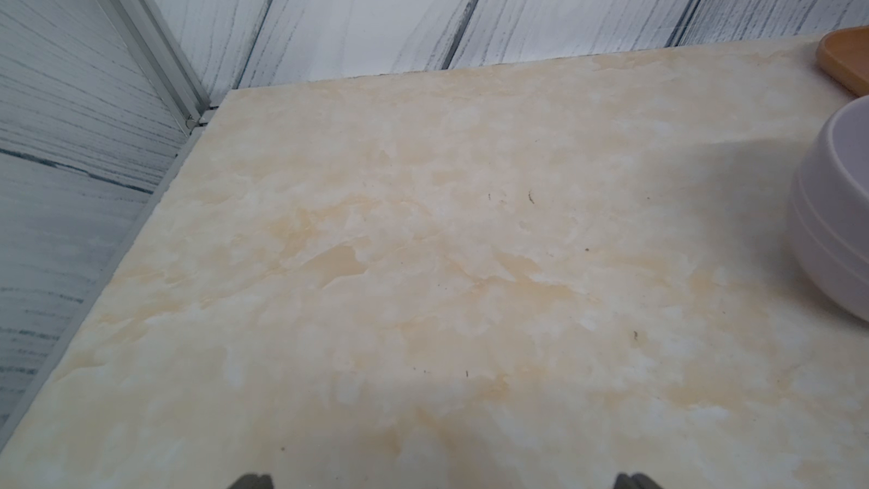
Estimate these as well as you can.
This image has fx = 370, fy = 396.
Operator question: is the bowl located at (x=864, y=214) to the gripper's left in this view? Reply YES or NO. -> NO
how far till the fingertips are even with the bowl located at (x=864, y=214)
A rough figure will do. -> 7cm
